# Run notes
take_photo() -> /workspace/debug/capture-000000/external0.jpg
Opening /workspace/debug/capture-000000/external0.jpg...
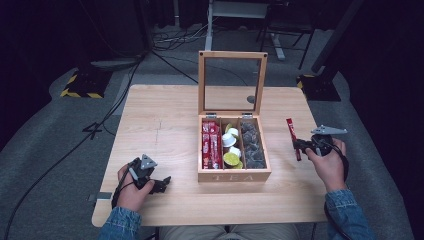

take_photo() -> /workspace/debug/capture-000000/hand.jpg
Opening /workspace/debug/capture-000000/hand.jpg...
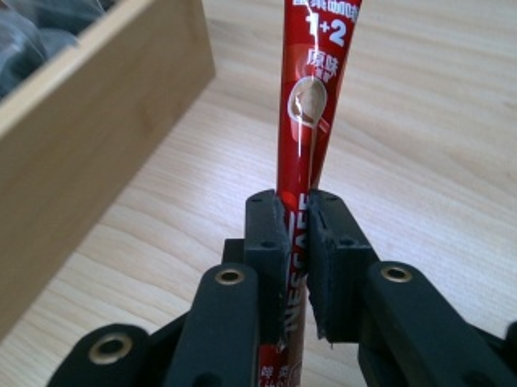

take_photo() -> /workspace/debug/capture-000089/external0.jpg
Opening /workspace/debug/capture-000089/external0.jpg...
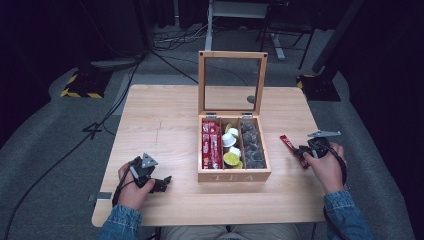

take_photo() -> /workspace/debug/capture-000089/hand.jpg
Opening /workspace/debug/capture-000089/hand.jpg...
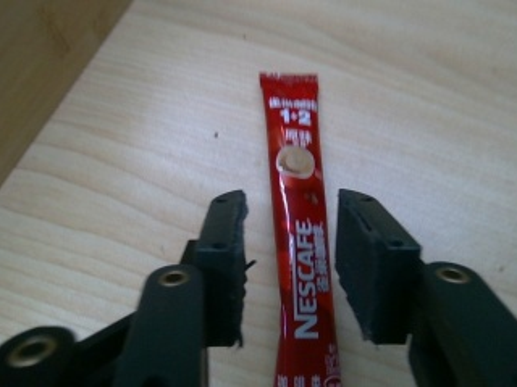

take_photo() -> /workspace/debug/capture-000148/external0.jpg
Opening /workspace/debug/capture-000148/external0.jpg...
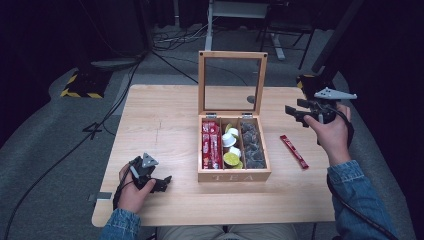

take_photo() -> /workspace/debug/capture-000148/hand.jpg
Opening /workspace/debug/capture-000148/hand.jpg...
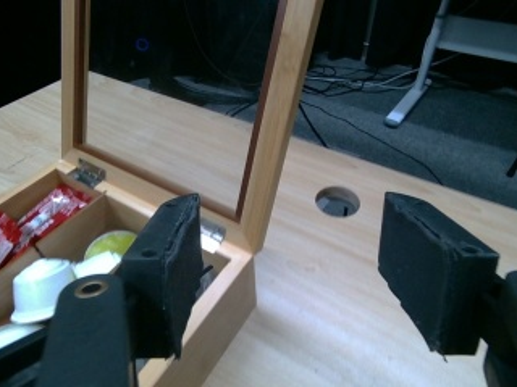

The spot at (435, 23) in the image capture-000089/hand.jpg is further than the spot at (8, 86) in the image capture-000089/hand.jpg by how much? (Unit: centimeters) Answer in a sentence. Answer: How much farther the spot at (435, 23) in the image capture-000089/hand.jpg is than the spot at (8, 86) in the image capture-000089/hand.jpg from the camera: 3.7 cm.
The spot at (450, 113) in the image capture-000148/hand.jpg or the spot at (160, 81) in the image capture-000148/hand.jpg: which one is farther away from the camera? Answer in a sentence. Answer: Out of the spot at (450, 113) in the image capture-000148/hand.jpg and the spot at (160, 81) in the image capture-000148/hand.jpg, the one further from the camera is the spot at (450, 113) in the image capture-000148/hand.jpg.
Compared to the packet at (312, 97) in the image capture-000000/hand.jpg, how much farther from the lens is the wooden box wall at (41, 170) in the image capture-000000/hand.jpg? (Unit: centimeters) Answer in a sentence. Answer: Along the optical axis, the wooden box wall at (41, 170) in the image capture-000000/hand.jpg is offset behind the packet at (312, 97) in the image capture-000000/hand.jpg by 5.7 cm.
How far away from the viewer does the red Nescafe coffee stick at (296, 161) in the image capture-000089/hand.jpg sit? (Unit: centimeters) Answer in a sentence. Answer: Looking through the camera, the red Nescafe coffee stick at (296, 161) in the image capture-000089/hand.jpg is about 14.0 cm away.
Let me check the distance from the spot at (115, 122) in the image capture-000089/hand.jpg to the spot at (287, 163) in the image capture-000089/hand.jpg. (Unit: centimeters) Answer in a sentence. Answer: distance from the spot at (115, 122) in the image capture-000089/hand.jpg to the spot at (287, 163) in the image capture-000089/hand.jpg is roughly 8.4 cm
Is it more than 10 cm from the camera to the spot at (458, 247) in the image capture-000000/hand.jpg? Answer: yes
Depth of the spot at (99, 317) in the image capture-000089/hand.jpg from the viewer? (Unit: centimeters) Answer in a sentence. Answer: In camera coordinates, the spot at (99, 317) in the image capture-000089/hand.jpg has a depth of 13.0 cm.
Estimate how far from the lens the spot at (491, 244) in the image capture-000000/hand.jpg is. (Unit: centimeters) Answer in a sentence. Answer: The camera's distance to the spot at (491, 244) in the image capture-000000/hand.jpg comes out to 17.2 cm.
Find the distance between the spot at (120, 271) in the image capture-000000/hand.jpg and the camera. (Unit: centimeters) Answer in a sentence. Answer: The spot at (120, 271) in the image capture-000000/hand.jpg is at a depth of 17.5 cm.
